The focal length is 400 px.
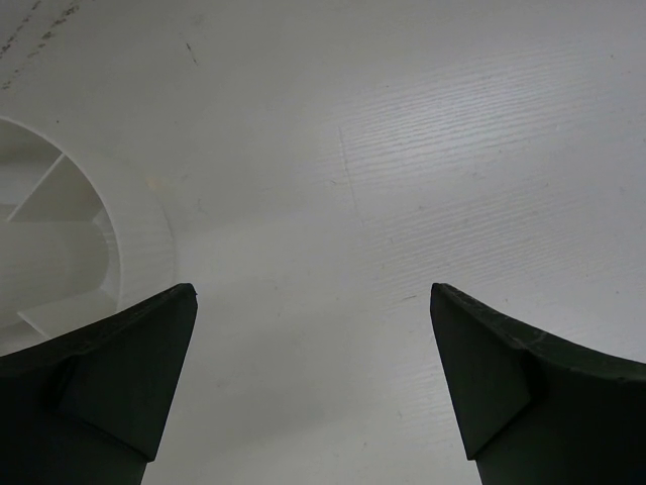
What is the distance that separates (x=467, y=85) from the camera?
27.7 cm

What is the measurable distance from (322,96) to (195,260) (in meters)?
0.146

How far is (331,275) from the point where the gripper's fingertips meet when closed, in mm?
134

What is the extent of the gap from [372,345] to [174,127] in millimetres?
209

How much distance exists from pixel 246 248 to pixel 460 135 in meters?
0.171

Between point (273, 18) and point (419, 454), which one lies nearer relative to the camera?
point (273, 18)

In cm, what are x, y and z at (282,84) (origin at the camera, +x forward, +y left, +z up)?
(27.4, 3.1, 11.4)

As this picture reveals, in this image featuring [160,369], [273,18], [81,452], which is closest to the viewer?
[81,452]

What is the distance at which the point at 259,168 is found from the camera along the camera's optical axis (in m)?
0.277

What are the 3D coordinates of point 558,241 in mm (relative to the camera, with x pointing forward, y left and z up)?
(285, -170, 5)

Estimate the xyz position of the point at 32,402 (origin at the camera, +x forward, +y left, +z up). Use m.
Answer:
(0.068, 0.051, -0.027)

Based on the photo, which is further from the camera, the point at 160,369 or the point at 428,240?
the point at 428,240

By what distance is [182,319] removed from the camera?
0.454 ft

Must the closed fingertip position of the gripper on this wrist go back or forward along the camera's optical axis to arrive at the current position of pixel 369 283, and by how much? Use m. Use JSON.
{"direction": "forward", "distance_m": 0.135}

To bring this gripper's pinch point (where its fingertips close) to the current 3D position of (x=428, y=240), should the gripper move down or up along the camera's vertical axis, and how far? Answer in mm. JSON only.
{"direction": "up", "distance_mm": 21}

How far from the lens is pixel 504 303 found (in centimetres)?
28.8

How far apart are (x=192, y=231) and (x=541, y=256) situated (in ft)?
0.828

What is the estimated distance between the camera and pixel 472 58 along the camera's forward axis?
0.905ft

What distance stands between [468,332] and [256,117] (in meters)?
0.220

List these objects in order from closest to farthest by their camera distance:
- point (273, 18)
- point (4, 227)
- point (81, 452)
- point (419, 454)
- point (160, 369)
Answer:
point (81, 452) < point (160, 369) < point (4, 227) < point (273, 18) < point (419, 454)

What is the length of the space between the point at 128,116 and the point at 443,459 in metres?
0.338

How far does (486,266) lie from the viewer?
28.5 centimetres

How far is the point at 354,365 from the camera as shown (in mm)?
288

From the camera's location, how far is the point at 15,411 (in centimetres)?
6.5

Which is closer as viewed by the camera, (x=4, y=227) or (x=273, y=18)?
(x=4, y=227)

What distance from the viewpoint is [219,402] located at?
28.7 cm

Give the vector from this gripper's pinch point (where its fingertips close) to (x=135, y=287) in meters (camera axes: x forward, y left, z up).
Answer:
(0.054, 0.093, -0.004)
